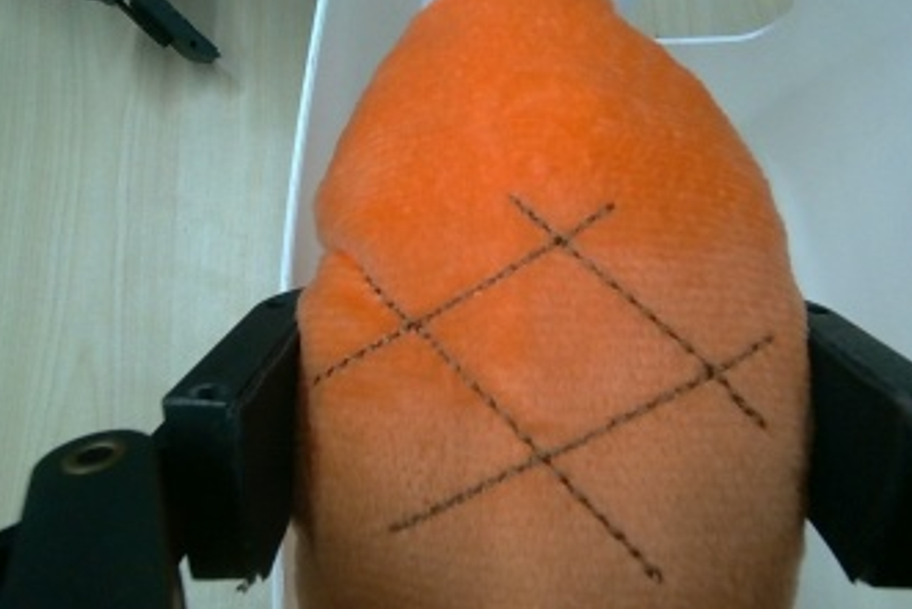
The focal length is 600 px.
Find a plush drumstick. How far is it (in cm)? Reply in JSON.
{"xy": [555, 265], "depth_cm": 7.0}
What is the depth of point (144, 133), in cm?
28.8
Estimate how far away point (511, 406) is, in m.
0.067
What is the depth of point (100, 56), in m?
0.298
